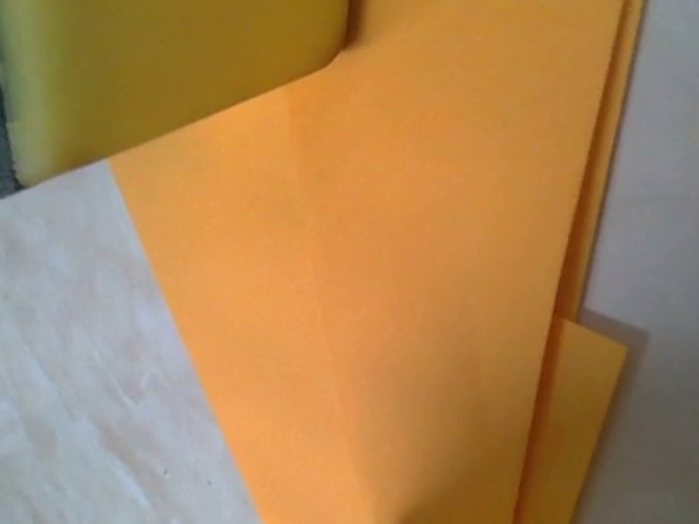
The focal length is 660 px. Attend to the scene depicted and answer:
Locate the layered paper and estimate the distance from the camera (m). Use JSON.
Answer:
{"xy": [426, 253], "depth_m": 0.078}

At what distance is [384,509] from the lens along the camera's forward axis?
9.0 centimetres

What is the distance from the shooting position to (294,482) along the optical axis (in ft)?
0.339

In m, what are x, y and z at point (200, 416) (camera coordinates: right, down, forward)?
(-0.028, 0.029, 0.123)

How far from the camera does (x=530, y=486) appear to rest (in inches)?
2.87

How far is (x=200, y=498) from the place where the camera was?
0.129 m

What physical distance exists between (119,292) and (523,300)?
93mm

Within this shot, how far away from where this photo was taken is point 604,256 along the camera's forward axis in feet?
0.208

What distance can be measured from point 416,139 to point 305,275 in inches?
1.06

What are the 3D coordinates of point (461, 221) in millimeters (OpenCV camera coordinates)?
(13, -4, 74)

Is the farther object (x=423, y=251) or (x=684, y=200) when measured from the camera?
(x=423, y=251)

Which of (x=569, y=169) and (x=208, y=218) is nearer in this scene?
(x=569, y=169)

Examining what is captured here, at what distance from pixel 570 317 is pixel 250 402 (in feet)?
0.197

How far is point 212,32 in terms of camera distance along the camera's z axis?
0.066 m

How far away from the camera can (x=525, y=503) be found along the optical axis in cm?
7.4

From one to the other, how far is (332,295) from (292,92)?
27 mm

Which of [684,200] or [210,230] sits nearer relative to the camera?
[684,200]

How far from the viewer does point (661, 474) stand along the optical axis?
0.062 meters
